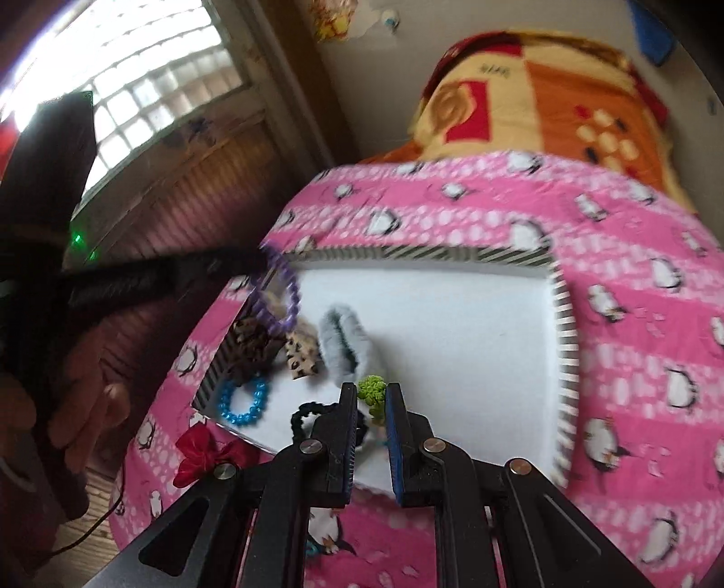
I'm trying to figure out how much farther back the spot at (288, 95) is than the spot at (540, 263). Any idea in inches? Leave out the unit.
11.0
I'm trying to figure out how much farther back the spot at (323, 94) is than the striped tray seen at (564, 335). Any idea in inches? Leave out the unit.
14.7
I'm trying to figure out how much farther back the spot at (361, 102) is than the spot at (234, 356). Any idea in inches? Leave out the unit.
12.3
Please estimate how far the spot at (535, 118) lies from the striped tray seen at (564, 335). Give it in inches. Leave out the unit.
14.8
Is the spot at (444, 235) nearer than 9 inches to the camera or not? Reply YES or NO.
NO
